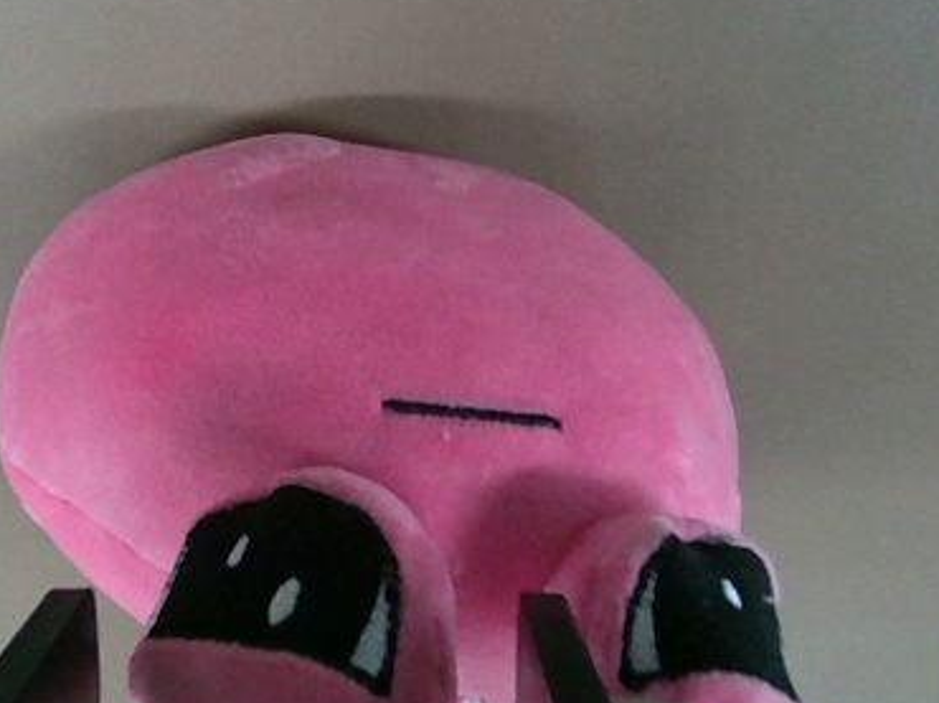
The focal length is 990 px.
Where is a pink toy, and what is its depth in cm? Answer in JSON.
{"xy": [338, 399], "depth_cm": 18.9}
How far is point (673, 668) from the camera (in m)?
0.15
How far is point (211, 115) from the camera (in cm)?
28.6
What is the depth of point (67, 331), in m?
0.21
